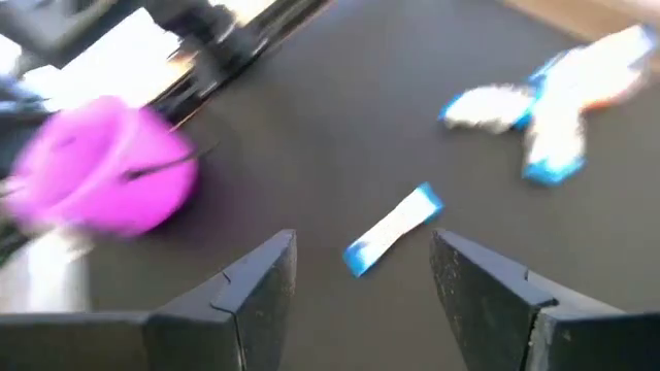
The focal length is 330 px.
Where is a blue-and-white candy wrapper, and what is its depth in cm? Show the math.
Position in the image: (418, 209)
Edges: (350, 267), (434, 194)
Apparent size = sqrt((434 - 350)^2 + (267 - 194)^2) = 111 px
Physical size ≈ 11.5 cm
Distance from the camera = focal length * physical size / apparent size = 330 * 11.5 / 111 = 34.2 cm
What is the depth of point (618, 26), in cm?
34.0
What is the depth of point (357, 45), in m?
0.469
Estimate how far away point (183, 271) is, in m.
0.427
